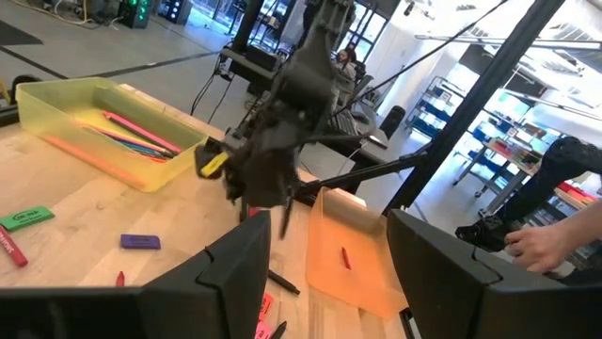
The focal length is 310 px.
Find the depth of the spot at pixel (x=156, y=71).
346.4 centimetres
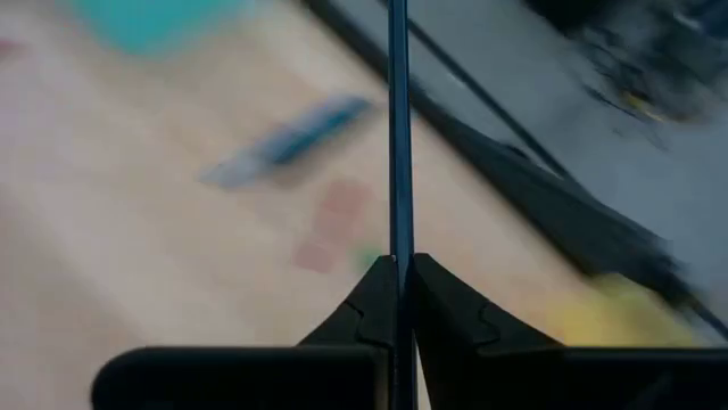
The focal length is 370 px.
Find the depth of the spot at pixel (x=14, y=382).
20.8 centimetres
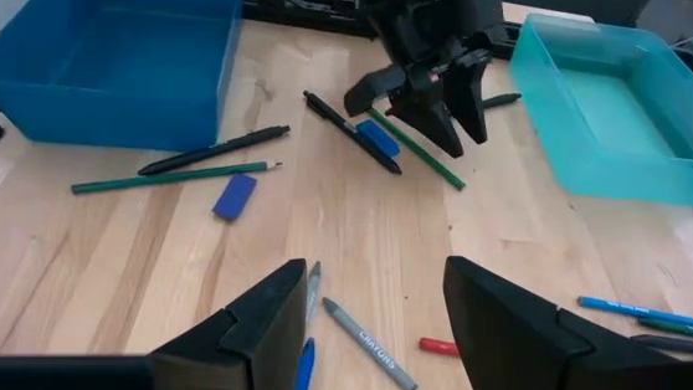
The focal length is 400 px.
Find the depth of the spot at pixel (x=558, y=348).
6.0 centimetres
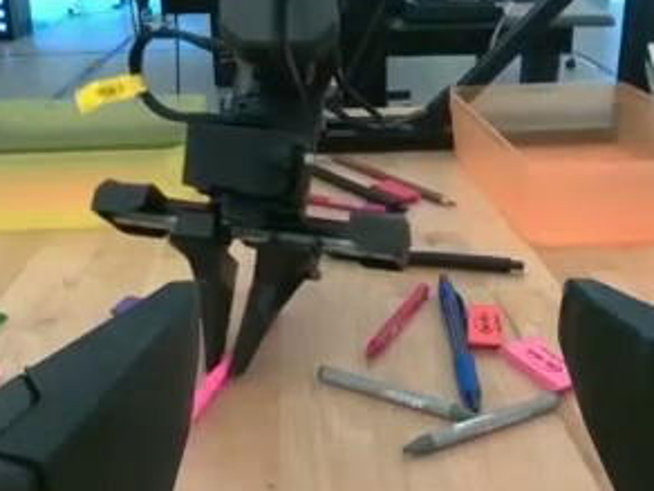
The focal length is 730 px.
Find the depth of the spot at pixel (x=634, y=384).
8.9 centimetres
